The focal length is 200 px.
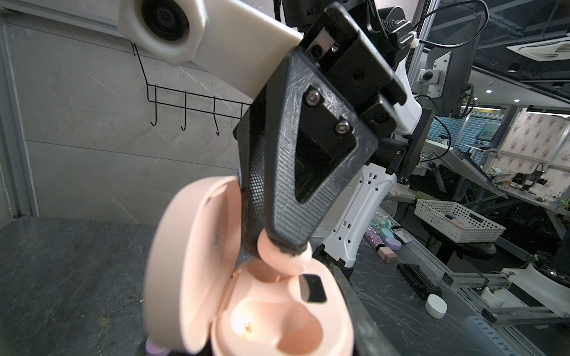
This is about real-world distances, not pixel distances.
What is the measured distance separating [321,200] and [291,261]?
0.083 ft

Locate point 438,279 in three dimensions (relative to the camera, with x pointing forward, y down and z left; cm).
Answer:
(63.7, 33.2, -49.1)

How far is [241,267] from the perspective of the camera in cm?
7.9

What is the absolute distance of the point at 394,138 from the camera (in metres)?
0.40

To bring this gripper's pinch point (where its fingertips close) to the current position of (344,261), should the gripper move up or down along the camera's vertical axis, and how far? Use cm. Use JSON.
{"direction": "down", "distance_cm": 11.5}

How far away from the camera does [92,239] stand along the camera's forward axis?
50.3 cm

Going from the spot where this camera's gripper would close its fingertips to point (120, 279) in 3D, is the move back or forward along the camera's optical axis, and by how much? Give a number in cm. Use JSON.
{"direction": "forward", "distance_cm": 33.3}

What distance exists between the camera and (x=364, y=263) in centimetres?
63.2

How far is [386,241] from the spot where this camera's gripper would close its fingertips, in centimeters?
77.0

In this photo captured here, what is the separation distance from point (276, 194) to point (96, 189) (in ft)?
2.51

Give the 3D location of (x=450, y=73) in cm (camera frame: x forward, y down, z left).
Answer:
(57.0, -25.5, -47.4)

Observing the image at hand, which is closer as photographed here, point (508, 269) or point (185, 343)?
point (185, 343)

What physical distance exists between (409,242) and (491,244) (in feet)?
1.92

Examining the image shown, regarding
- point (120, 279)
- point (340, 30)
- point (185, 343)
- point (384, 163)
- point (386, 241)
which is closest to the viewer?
point (185, 343)

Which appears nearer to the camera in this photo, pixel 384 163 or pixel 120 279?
pixel 384 163

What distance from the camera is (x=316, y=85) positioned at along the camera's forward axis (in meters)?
0.10

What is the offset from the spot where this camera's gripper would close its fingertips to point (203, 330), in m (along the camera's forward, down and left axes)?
(-0.041, -0.011, 0.021)

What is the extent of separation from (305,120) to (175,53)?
75 mm

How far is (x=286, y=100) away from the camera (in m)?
0.09

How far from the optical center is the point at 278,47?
0.11 meters

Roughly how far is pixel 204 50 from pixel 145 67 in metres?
0.55

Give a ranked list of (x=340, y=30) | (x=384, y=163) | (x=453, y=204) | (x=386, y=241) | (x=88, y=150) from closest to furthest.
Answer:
1. (x=340, y=30)
2. (x=384, y=163)
3. (x=88, y=150)
4. (x=386, y=241)
5. (x=453, y=204)

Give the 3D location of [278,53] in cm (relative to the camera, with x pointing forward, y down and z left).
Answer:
(11.0, -6.0, 0.4)

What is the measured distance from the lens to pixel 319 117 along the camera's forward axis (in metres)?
0.10

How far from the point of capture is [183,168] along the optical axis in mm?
618

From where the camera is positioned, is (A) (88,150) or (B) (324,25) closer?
(B) (324,25)

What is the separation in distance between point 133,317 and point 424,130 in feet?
2.06
